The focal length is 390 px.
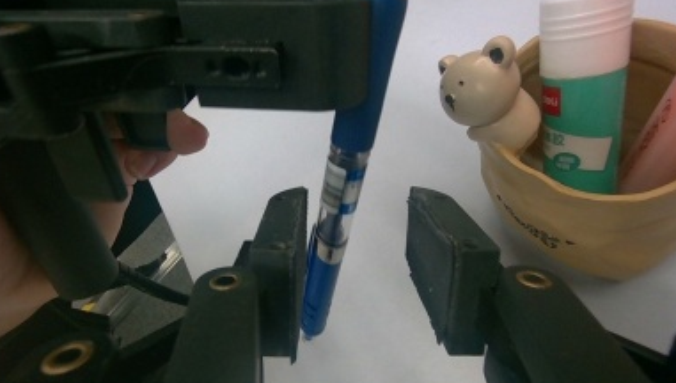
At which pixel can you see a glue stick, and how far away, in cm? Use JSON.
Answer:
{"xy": [584, 91], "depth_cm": 13.1}

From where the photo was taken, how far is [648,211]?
4.44 inches

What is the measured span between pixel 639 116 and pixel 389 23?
14.4cm

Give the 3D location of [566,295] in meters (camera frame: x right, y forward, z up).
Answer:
(0.048, 0.082, -0.022)

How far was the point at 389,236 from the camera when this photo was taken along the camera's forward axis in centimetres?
23.3

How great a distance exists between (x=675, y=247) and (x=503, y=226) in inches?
2.74

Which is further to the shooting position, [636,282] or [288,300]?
[636,282]

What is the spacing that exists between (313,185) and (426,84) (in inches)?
4.33

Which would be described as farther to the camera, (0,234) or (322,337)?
(322,337)

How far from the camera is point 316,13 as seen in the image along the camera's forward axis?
0.061 meters

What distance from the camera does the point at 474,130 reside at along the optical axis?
0.141 m

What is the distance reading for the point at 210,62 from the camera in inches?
2.61

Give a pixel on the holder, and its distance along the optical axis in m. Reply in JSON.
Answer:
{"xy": [588, 224], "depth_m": 0.126}

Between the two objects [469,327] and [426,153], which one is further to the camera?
[426,153]

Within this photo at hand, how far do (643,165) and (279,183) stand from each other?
0.763ft

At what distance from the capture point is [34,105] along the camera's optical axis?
0.057 metres

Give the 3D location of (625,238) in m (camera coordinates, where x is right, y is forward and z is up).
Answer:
(0.094, 0.128, -0.015)

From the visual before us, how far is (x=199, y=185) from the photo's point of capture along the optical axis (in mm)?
373

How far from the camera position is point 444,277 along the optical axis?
0.096 meters
